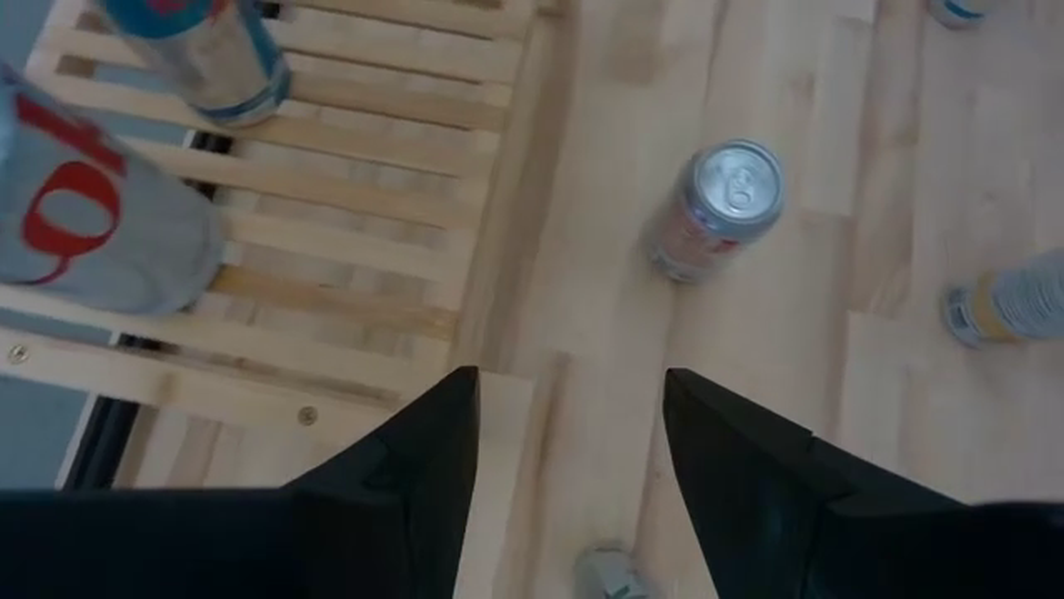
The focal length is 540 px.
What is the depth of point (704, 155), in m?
0.322
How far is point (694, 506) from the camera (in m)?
0.093
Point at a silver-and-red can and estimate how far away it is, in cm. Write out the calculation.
Pixel: (112, 240)
Edges: (30, 286), (122, 147)
Span in pixels = √((122 − 30)² + (286 − 147)²) = 167 px
Actual span ≈ 5.6 cm
Distance = focal length × actual span / span in pixels = 540 × 5.6 / 167 = 18.1 cm
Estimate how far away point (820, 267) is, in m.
0.435
